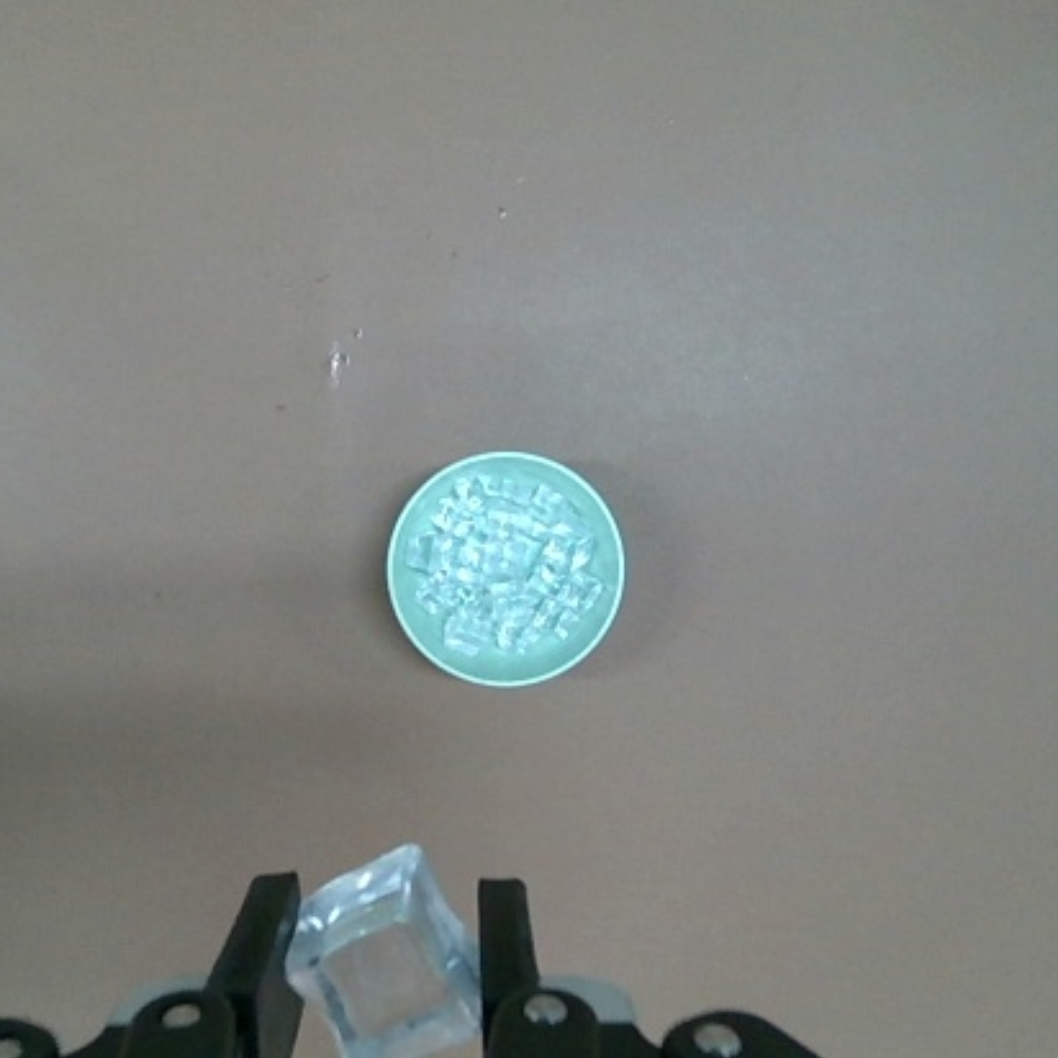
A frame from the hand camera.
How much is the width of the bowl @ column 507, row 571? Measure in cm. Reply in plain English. 13.8 centimeters
